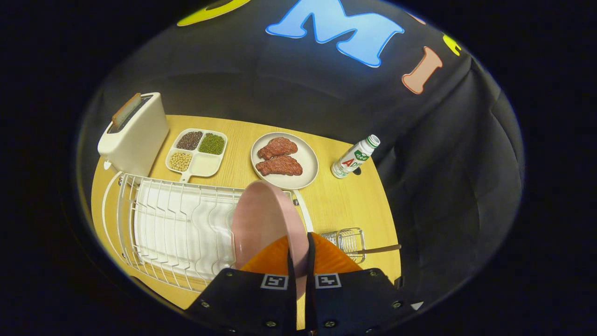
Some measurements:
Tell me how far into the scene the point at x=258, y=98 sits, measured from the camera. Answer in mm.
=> 398
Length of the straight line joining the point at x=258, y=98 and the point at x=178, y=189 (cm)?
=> 36.5
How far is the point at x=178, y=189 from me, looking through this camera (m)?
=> 0.260
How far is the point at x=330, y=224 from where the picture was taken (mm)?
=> 374
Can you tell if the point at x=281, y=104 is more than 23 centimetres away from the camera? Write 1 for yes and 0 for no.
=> 1
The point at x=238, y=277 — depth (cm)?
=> 5.9
